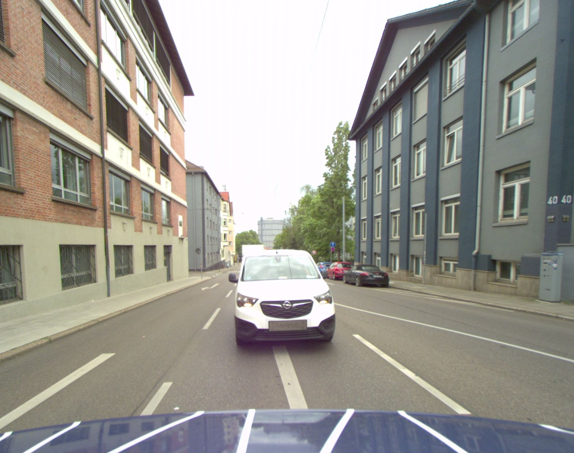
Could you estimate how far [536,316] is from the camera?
30.4 feet

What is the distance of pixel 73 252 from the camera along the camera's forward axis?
971cm

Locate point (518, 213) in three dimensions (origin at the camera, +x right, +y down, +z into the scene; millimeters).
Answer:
(9174, -411, 13232)

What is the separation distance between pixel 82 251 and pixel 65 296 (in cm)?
216

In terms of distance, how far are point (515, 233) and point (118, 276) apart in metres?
17.4

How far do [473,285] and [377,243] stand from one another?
1146 centimetres

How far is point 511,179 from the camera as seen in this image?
15.1 metres

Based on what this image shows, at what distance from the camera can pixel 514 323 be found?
828cm

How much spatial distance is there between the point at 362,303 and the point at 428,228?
941cm

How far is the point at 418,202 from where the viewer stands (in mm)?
19924

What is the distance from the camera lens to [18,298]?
7100 mm

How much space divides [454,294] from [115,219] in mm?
16221

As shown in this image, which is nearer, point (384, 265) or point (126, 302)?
point (126, 302)

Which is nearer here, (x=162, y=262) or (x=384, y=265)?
(x=162, y=262)

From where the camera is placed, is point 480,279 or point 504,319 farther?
point 480,279

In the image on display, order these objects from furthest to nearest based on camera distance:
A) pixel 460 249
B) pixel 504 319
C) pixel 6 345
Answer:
pixel 460 249, pixel 504 319, pixel 6 345

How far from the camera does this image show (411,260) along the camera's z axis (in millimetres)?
20443

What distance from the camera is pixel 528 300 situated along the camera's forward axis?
11.8m

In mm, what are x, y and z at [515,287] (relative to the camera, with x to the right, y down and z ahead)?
(9091, 2562, 12817)

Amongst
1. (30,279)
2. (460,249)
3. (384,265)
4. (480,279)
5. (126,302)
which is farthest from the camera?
(384,265)

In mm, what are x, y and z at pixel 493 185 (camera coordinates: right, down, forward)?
(8804, -1659, 14253)

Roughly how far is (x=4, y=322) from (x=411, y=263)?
20.8 metres

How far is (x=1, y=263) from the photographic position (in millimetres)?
7036
